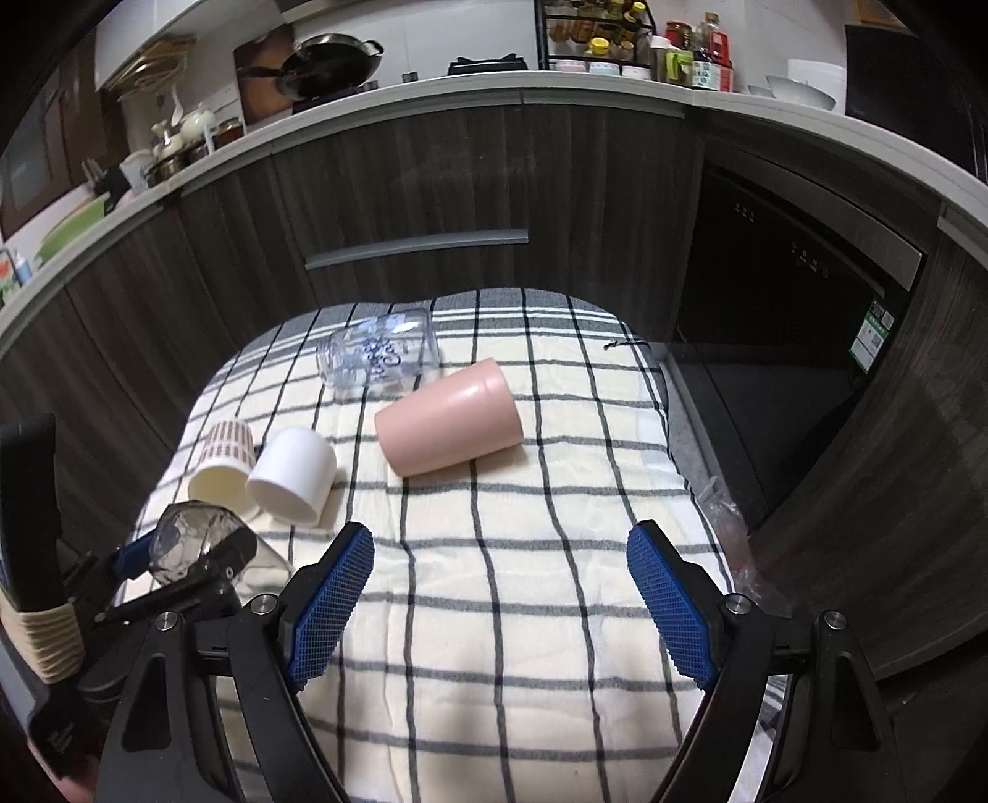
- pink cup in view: yes
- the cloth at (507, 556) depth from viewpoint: 0.26 meters
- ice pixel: not in the image
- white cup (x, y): (294, 476)
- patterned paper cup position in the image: (226, 461)
